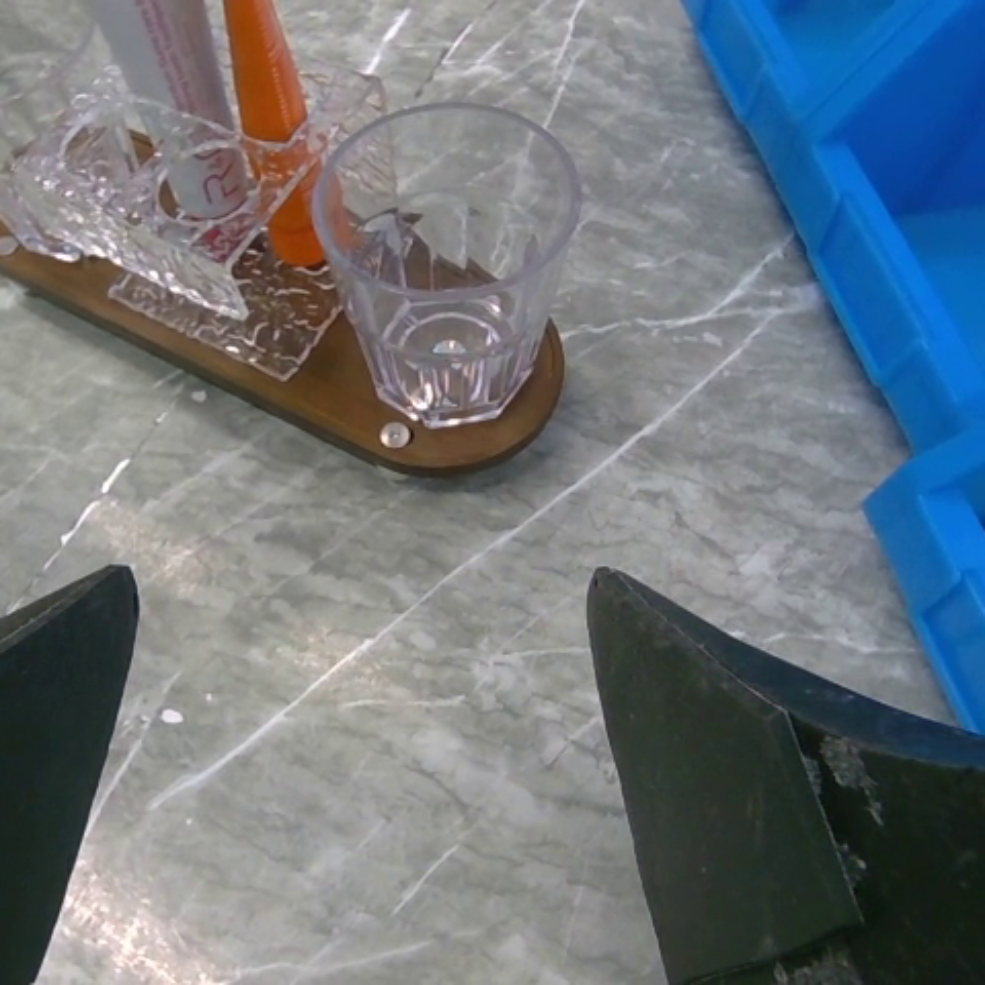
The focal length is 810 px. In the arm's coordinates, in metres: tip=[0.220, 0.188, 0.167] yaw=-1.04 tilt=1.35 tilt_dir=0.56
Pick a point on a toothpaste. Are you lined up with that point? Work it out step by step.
Toothpaste: pixel (159, 40)
Where the gripper would land if lowered vertically: (425, 743)
Gap right in the picture ≈ -0.078 m
Gap up in the picture ≈ 0.209 m
Picture right, in the arm's axes = (cos(yaw), sin(yaw)) = (cos(-1.04), sin(-1.04)) = (0.506, -0.862)
Picture up, in the arm's axes = (-sin(yaw), cos(yaw)) = (0.862, 0.506)
Move = gap right × picture right + gap up × picture up = -0.078 × (0.506, -0.862) + 0.209 × (0.862, 0.506) = (0.141, 0.173) m
New position = tip + move = (0.220, 0.188) + (0.141, 0.173) = (0.361, 0.361) m
Distance to move = √(0.141² + 0.173²) = 0.223 m
Lined up (within 0.02 m)? 0.223 ≥ 0.02, so no
